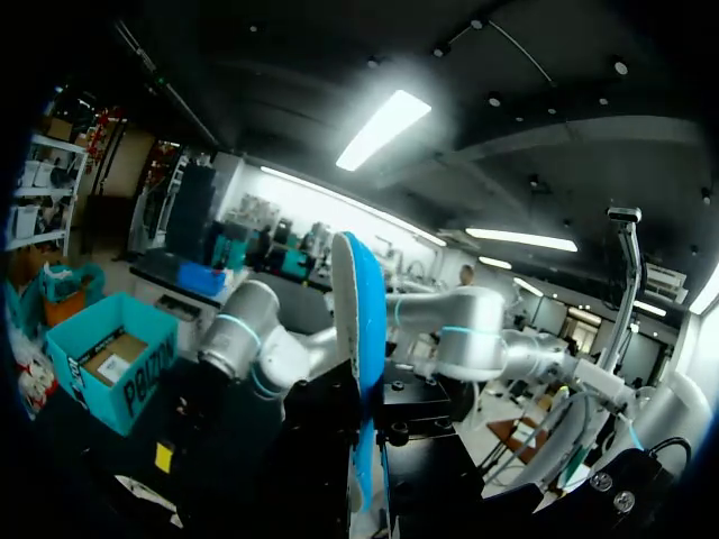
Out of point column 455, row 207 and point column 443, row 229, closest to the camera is point column 455, row 207.
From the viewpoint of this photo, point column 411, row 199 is 6.4 m away.
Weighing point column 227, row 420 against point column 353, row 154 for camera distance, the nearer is point column 227, row 420.
